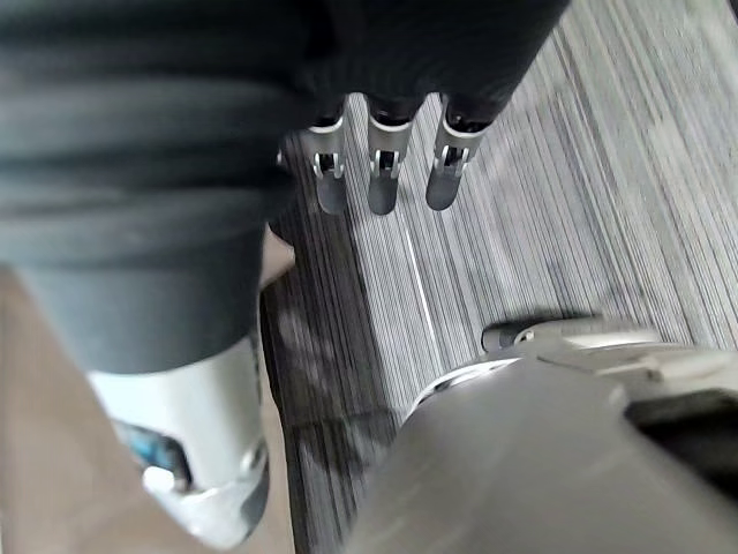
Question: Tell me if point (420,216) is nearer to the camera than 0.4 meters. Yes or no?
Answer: No.

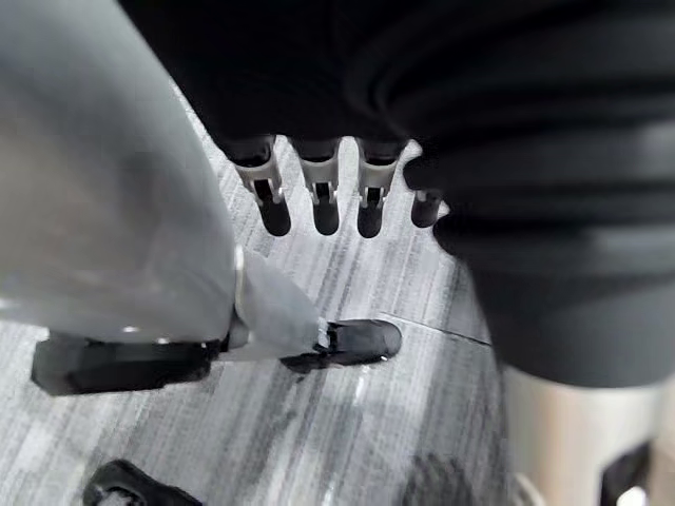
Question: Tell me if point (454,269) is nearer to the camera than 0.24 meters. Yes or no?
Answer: No.

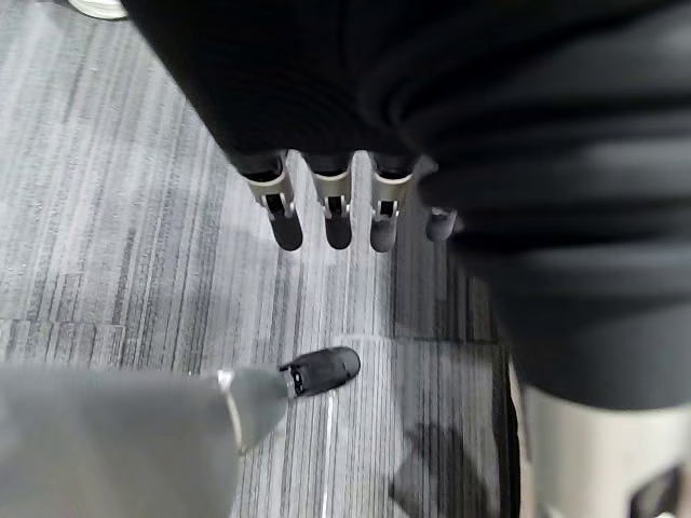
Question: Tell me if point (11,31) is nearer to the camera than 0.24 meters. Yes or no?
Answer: No.

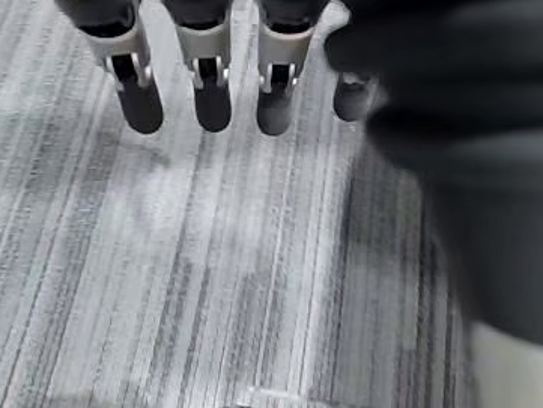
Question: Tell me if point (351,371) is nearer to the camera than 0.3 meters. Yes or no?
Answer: No.

